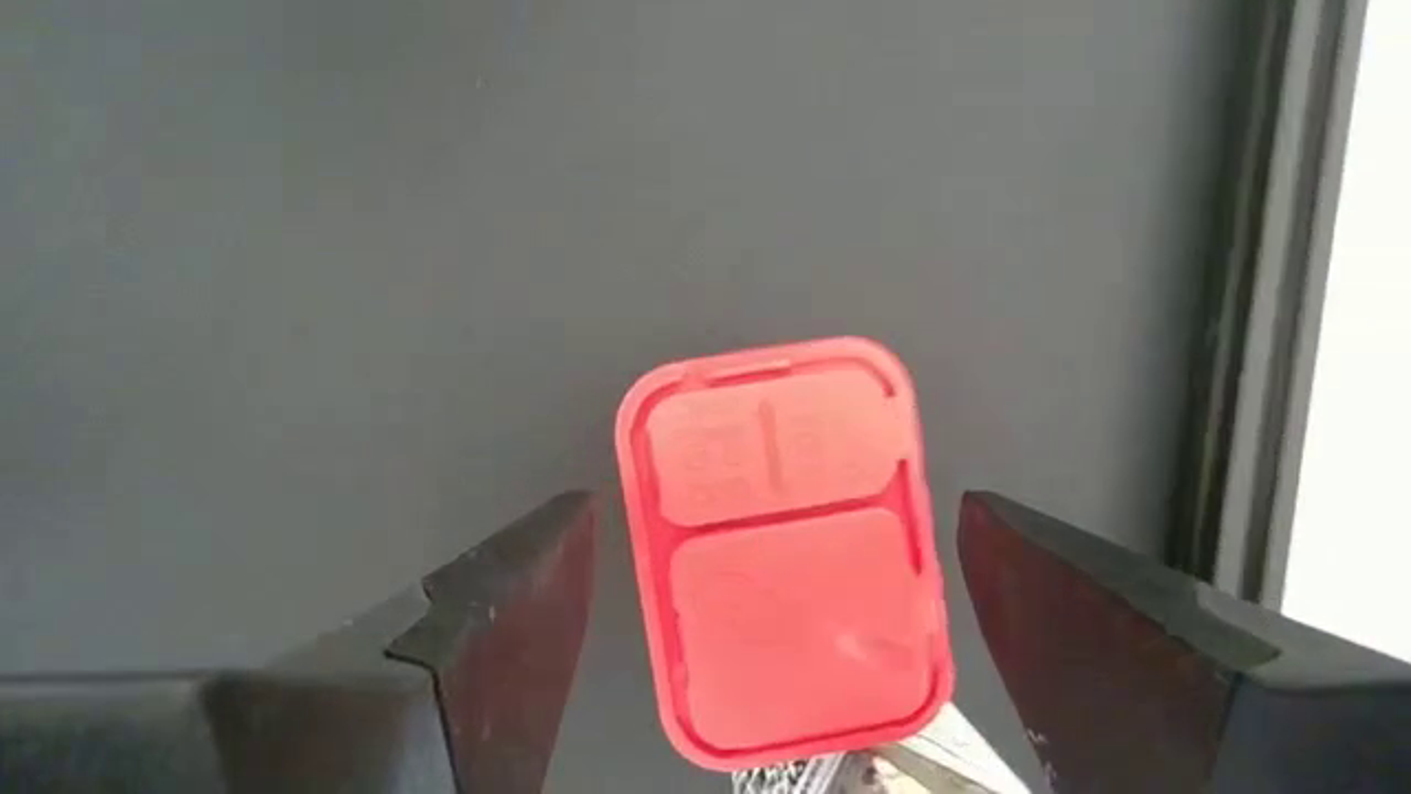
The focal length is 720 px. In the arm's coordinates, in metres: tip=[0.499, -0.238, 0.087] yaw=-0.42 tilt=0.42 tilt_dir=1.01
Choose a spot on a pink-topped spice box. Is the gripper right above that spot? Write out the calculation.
Pink-topped spice box: at (788, 548)
Going straight down, the gripper lands at: (776, 521)
Offset right in the picture ≈ 0.002 m
Offset up in the picture ≈ -0.004 m
Picture right, in the arm's axes = (cos(yaw), sin(yaw)) = (cos(-0.42), sin(-0.42)) = (0.913, -0.408)
Picture up, in the arm's axes = (-sin(yaw), cos(yaw)) = (0.408, 0.913)
Move = offset right × picture right + offset up × picture up = 0.002 × (0.913, -0.408) + (-0.004) × (0.408, 0.913) = (0.000, -0.004) m
New position = tip + move = (0.499, -0.238) + (0.000, -0.004) = (0.499, -0.242) m
Distance to move = √(0.000² + (-0.004)²) = 0.004 m
Lined up (within 0.02 m)? 0.004 < 0.02, so yes
